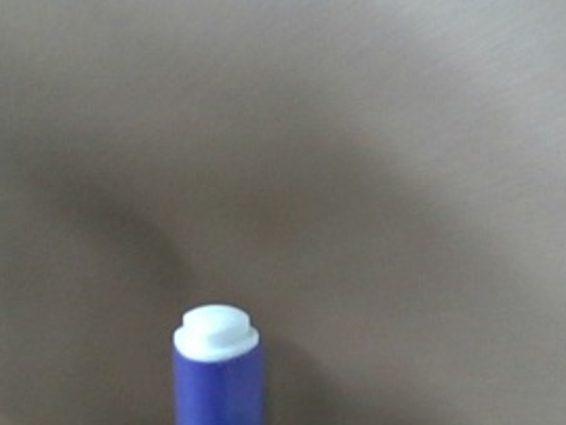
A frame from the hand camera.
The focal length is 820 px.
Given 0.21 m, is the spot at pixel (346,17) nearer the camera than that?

Yep.

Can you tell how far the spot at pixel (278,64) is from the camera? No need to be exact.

I'd estimate 0.15 m.

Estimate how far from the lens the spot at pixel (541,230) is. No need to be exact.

About 0.15 m from the camera.

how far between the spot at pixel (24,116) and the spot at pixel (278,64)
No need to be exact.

0.05 m

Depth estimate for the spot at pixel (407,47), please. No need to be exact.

The spot at pixel (407,47) sits about 0.14 m away.

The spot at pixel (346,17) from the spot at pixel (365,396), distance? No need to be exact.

0.07 m or so.

